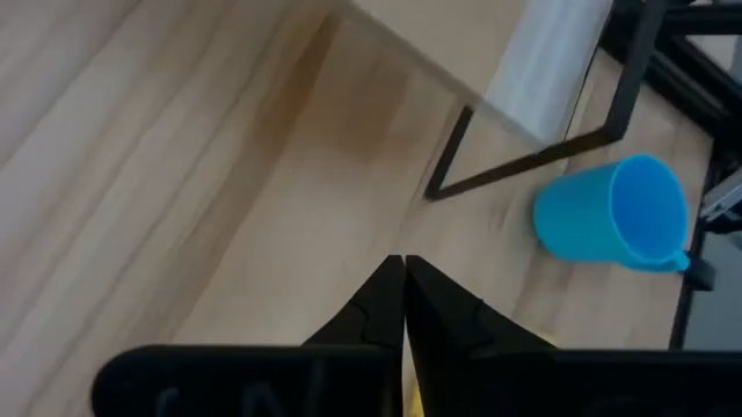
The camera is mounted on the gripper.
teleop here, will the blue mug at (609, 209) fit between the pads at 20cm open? yes
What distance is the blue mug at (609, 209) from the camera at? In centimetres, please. About 27.6cm.
